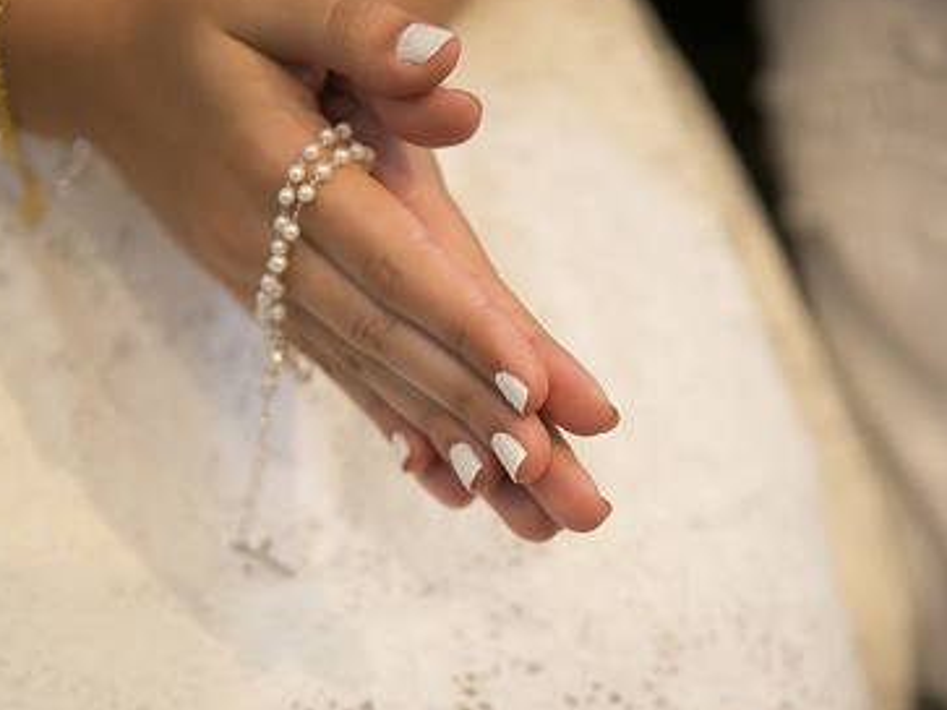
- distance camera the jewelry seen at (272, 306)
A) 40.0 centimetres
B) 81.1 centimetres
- A) 40.0 centimetres
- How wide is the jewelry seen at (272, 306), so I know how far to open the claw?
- 0.6 centimetres
